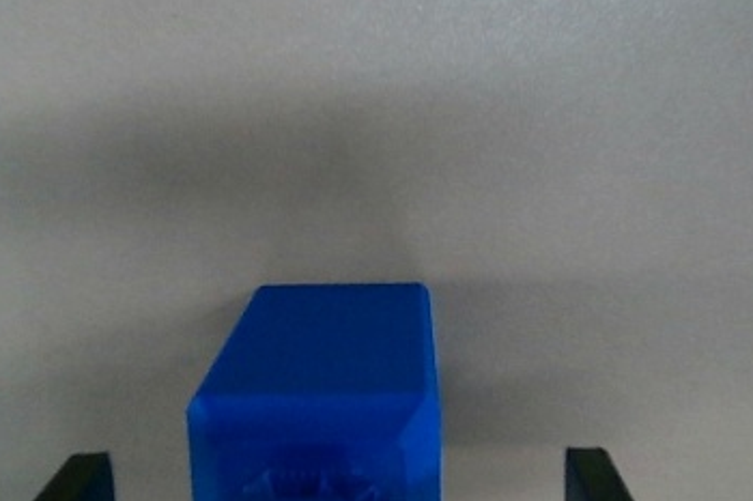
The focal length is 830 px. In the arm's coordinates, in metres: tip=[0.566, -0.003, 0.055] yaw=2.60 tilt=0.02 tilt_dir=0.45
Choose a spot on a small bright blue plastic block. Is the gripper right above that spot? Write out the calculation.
Small bright blue plastic block: pixel (315, 411)
Where the gripper would land: (347, 451)
Error right in the picture ≈ -0.004 m
Error up in the picture ≈ 0.011 m
Picture right, in the arm's axes = (cos(yaw), sin(yaw)) = (cos(2.60), sin(2.60)) = (-0.857, 0.516)
Picture up, in the arm's axes = (-sin(yaw), cos(yaw)) = (-0.516, -0.857)
Move = error right × picture right + error up × picture up = -0.004 × (-0.857, 0.516) + 0.011 × (-0.516, -0.857) = (-0.002, -0.011) m
Goal = tip + move = (0.566, -0.003) + (-0.002, -0.011) = (0.564, -0.014) m
Length of the move = √((-0.002)² + (-0.011)²) = 0.011 m
Lined up (within 0.02 m)? 0.011 < 0.02, so yes
